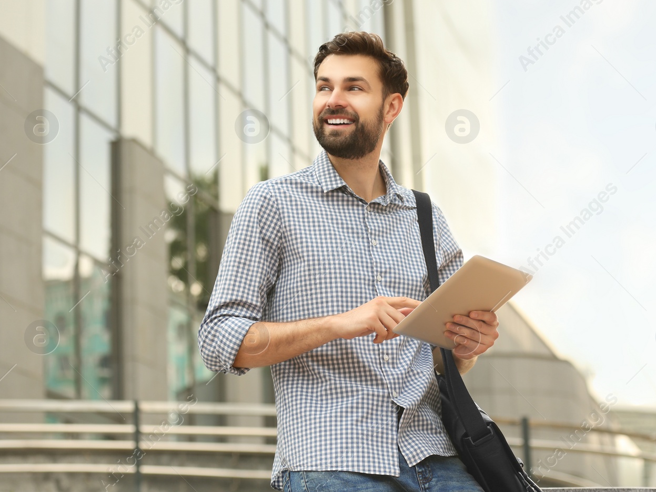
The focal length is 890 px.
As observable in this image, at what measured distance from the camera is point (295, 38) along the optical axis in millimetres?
21214

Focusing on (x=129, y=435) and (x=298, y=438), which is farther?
(x=129, y=435)

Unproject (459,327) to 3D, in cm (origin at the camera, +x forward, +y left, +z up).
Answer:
(266, -40, -25)

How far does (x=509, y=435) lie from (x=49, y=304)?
12.2 m

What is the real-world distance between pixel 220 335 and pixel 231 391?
14611 millimetres

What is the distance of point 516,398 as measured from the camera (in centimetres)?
2519

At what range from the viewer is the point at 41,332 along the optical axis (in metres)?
11.9

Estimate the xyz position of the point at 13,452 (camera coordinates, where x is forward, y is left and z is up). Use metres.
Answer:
(10.19, 3.55, -2.33)

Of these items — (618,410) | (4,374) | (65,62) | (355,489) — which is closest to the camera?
(355,489)

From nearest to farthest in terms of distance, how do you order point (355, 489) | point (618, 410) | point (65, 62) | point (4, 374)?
point (355, 489) < point (4, 374) < point (65, 62) < point (618, 410)

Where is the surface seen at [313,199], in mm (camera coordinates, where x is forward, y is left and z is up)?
(2991, 48, 156)

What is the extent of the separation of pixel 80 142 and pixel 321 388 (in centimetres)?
1148

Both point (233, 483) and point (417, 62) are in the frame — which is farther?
point (417, 62)

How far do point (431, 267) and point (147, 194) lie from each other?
12.1m

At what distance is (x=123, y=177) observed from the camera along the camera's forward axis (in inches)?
564

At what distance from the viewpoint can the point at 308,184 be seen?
9.90ft

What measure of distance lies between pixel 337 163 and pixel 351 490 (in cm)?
115

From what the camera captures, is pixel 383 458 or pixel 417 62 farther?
pixel 417 62

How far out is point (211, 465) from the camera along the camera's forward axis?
467 inches

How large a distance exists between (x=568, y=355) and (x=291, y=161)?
11.1m

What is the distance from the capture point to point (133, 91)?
1479cm

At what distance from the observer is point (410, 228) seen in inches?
124

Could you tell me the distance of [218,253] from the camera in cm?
1708
